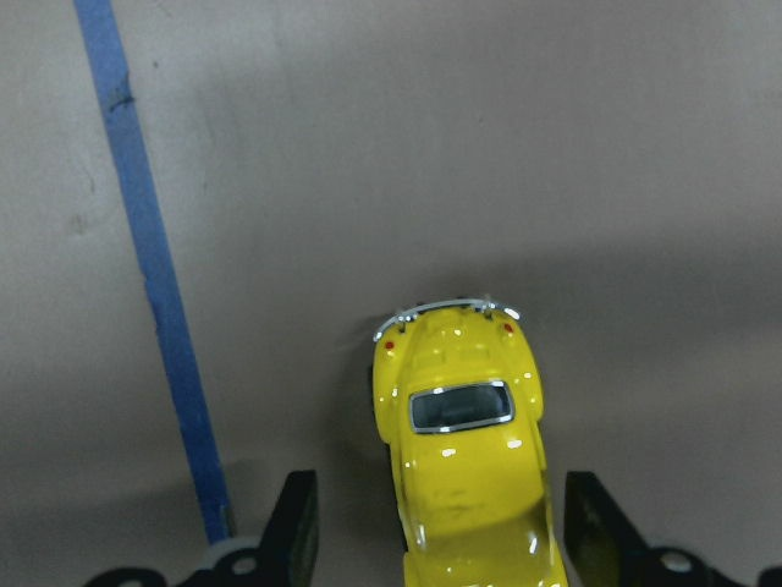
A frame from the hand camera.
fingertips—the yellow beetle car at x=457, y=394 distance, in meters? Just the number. 0.036
